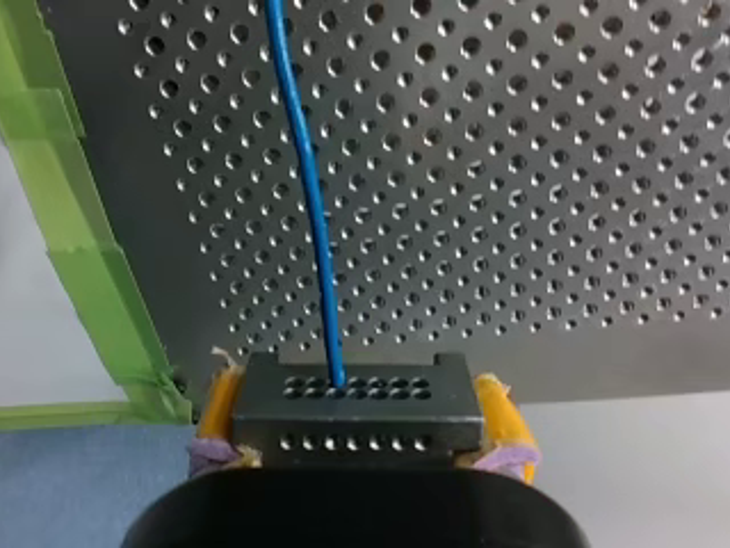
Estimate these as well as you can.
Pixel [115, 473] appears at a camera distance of 582 mm.
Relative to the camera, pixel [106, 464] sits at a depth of 578 mm.
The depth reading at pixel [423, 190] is 356 mm.
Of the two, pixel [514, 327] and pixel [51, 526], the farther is pixel [51, 526].
